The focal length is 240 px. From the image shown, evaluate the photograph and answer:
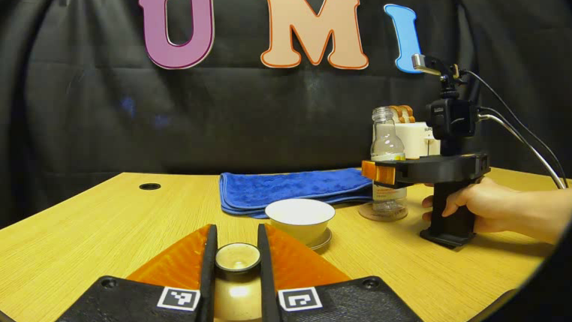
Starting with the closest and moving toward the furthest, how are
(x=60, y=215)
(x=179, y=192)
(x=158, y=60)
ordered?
(x=60, y=215) < (x=179, y=192) < (x=158, y=60)

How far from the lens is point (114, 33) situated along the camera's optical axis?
0.475 meters

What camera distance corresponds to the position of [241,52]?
0.569 m

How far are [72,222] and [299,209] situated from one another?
0.338 meters

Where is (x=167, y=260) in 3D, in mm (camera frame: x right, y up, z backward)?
(-57, -61, -104)

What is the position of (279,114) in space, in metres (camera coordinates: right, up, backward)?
(-0.016, 0.145, -0.649)

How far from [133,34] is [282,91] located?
0.484 metres

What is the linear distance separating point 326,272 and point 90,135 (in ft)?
2.359

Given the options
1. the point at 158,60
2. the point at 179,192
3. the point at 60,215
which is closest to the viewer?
the point at 60,215

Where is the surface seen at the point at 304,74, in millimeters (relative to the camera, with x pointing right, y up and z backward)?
(58, 266, -622)

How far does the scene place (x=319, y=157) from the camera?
2.374ft

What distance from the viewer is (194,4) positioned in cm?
45.1

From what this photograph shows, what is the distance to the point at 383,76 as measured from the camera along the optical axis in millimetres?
678

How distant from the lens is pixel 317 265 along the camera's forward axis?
0.113 metres

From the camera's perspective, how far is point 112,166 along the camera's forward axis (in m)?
0.575

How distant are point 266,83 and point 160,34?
13.57 inches

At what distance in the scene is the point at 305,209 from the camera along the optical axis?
30.0cm

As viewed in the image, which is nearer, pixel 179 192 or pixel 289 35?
pixel 179 192

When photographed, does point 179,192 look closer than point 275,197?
No

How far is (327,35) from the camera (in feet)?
1.976

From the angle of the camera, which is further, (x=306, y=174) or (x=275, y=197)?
(x=306, y=174)

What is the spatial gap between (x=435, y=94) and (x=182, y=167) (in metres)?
0.913

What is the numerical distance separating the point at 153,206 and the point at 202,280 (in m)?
0.360
